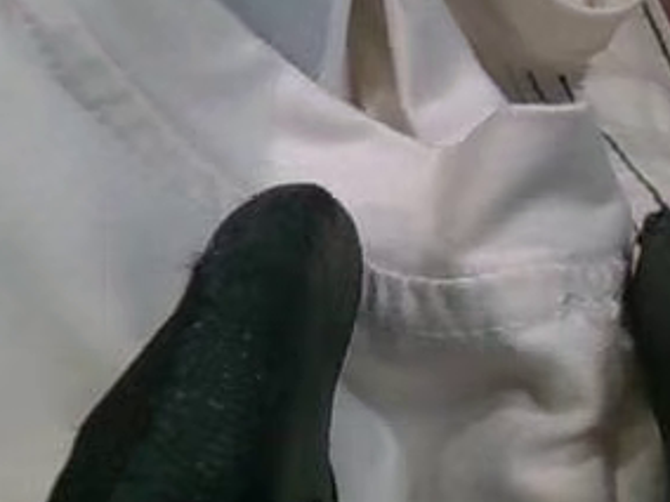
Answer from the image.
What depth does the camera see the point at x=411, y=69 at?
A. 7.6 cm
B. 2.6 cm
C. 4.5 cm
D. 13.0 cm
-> D. 13.0 cm
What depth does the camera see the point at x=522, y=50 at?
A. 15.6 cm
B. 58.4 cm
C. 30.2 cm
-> A. 15.6 cm
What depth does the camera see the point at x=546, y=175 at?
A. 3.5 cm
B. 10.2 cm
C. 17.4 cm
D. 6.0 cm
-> B. 10.2 cm
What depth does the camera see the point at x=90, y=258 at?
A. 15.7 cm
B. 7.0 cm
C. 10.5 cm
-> C. 10.5 cm
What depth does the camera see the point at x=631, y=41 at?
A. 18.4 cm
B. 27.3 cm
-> A. 18.4 cm
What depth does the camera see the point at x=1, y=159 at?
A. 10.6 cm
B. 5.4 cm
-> A. 10.6 cm
